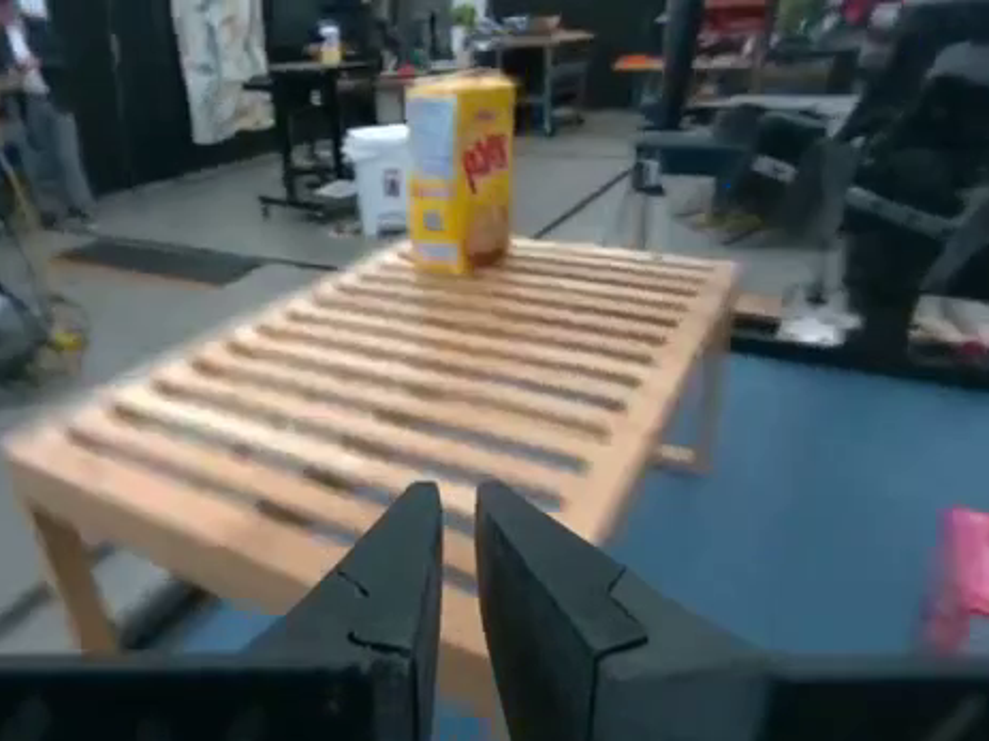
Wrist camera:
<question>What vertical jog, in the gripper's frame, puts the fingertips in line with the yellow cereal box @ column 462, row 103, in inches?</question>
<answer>3.0 up</answer>
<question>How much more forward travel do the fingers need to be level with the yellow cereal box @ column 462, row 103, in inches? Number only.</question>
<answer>14.5</answer>
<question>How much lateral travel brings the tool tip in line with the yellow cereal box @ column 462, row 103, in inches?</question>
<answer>1.2 right</answer>
